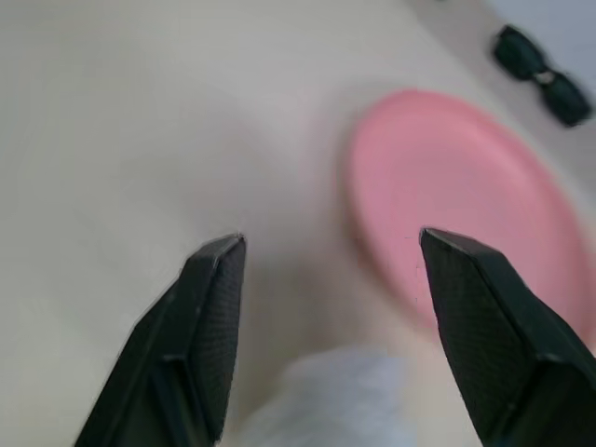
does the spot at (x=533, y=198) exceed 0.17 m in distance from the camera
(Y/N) Y
